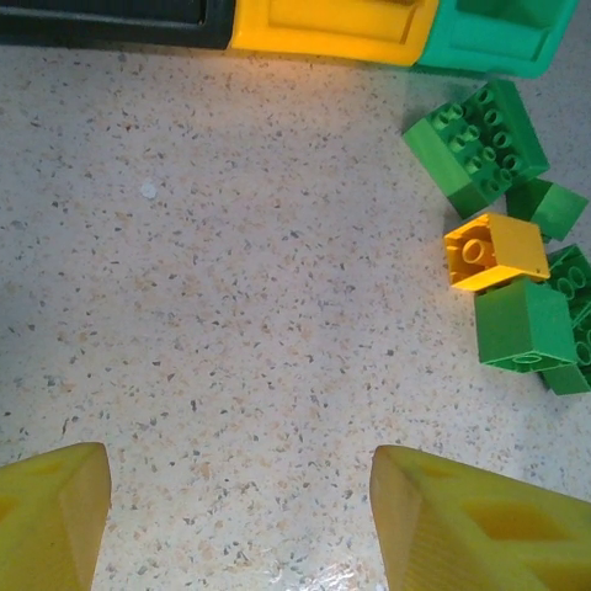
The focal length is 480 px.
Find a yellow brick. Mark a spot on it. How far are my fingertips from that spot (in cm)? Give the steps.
Where the fingertips would meet: at (239, 470), depth ≈ 9.3 cm
Yellow brick: at (496, 249), depth ≈ 24.2 cm
Ahead = object depth − fingertip depth = 24.2 − 9.3 = 14.9 cm
Right of the fingertips ≈ 13.3 cm
Down from the fingertips ≈ -5.7 cm
Distance = √(ahead² + right² + down²) = √(14.9² + 13.3² + (-5.7)²) = 20.8 cm
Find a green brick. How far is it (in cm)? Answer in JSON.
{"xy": [523, 325], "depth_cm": 23.7}
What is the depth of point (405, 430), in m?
0.224
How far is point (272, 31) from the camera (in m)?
0.222
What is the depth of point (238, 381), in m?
0.199
